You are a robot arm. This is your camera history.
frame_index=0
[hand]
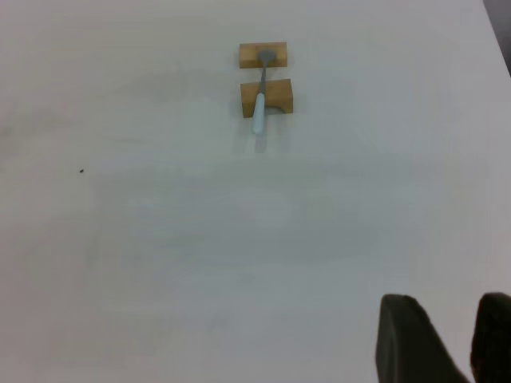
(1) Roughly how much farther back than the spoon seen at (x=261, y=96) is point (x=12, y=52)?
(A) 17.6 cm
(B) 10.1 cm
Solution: B
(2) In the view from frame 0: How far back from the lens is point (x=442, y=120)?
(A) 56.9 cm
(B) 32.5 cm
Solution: A
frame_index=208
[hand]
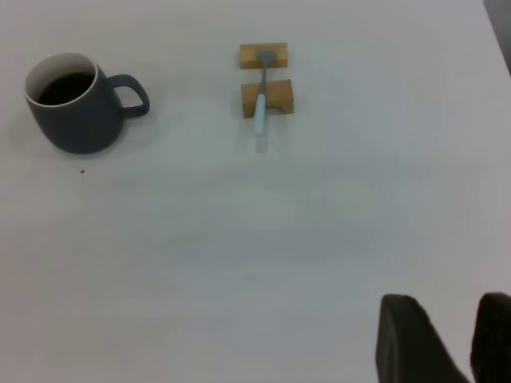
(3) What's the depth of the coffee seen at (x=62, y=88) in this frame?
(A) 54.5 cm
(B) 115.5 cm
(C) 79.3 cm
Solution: A
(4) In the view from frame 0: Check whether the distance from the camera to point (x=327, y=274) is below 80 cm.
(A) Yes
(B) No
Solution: A
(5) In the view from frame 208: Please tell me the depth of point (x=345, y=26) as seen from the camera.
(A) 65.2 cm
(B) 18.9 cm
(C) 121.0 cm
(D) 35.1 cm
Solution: A
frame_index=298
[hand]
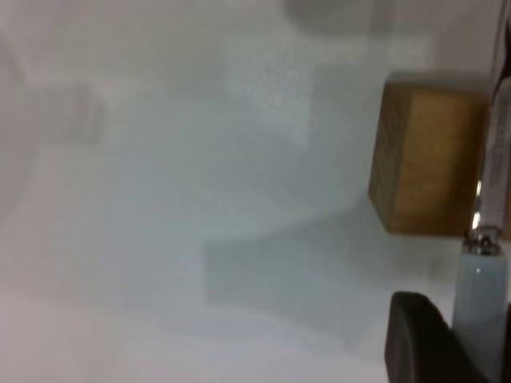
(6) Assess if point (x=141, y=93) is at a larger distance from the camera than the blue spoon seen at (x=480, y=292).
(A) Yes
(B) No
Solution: A
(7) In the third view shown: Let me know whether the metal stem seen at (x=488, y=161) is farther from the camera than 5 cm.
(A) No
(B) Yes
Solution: B
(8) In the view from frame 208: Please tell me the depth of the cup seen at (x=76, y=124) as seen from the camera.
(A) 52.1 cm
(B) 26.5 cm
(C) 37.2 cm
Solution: A
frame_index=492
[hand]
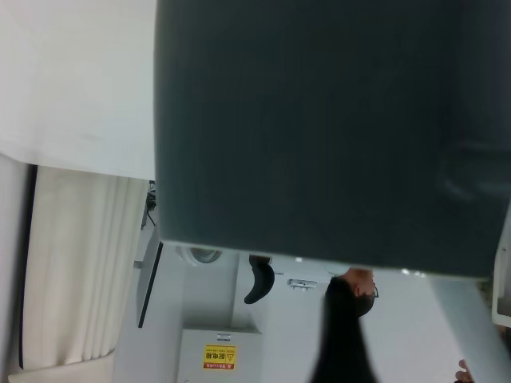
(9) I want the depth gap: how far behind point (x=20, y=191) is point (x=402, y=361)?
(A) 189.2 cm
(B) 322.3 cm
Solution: A
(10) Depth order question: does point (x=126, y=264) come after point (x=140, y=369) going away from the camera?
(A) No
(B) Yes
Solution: A
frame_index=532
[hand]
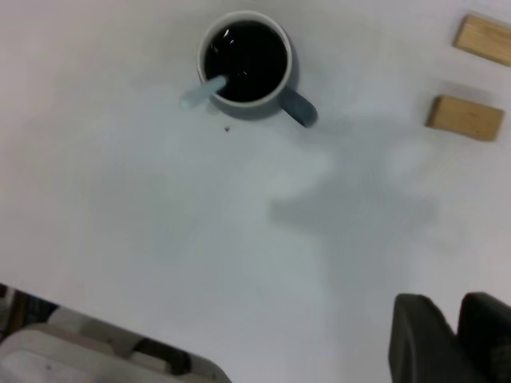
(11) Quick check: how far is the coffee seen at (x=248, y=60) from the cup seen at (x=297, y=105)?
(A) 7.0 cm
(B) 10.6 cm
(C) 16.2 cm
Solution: A
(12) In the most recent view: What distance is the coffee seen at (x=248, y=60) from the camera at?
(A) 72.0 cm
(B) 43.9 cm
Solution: B
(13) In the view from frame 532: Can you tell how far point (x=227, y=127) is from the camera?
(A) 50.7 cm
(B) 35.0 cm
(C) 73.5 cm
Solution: A
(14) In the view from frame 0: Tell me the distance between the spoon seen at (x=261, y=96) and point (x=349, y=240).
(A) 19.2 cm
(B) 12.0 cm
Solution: A
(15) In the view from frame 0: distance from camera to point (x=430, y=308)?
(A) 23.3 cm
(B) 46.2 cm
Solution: B
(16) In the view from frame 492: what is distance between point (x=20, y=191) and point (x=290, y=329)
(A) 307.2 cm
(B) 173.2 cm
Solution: A
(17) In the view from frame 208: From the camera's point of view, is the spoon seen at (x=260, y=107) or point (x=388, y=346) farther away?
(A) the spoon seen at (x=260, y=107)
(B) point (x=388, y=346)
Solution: A
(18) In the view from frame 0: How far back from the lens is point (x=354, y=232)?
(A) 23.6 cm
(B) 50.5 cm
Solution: B
